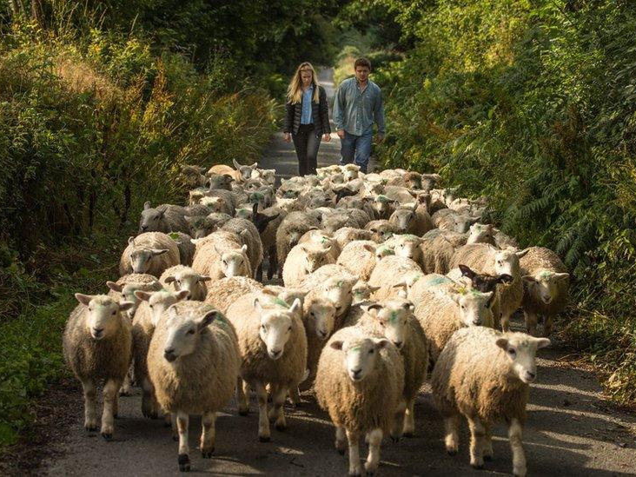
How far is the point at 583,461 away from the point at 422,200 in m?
8.59

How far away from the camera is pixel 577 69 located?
1329cm

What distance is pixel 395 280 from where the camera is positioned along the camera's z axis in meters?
10.2

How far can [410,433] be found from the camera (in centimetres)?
802

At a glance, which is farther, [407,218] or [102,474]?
[407,218]

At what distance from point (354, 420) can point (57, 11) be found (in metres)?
12.9

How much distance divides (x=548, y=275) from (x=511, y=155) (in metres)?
4.42

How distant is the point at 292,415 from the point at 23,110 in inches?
227

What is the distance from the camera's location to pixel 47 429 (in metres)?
7.72

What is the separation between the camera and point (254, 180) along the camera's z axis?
59.0 ft

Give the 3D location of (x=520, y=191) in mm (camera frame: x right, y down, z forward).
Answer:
(2617, -608, 12690)

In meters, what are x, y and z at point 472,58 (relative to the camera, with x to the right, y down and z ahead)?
(3.85, -4.49, 24.45)

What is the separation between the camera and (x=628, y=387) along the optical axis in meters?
9.01

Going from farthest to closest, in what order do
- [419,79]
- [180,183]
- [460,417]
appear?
[419,79] > [180,183] > [460,417]

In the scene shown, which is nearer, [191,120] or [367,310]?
[367,310]

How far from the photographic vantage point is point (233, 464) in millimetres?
7188

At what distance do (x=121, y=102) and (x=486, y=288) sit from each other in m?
7.63

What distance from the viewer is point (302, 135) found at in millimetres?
19305

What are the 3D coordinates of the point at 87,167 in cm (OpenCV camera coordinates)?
(-310, -96, 1327)

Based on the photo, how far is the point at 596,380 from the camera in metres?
9.67

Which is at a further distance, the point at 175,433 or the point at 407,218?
the point at 407,218

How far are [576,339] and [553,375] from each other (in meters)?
1.15

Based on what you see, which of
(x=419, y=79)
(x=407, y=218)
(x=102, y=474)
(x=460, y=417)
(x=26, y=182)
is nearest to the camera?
(x=102, y=474)
